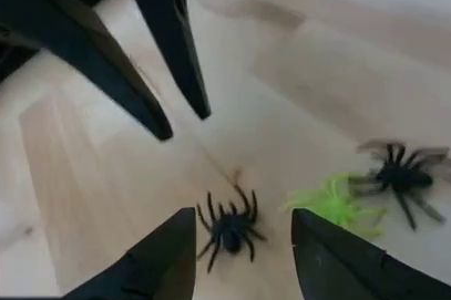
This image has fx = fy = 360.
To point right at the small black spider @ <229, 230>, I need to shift 4 millimetres left and 15 millimetres down.
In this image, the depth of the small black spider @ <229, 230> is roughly 135 millimetres.
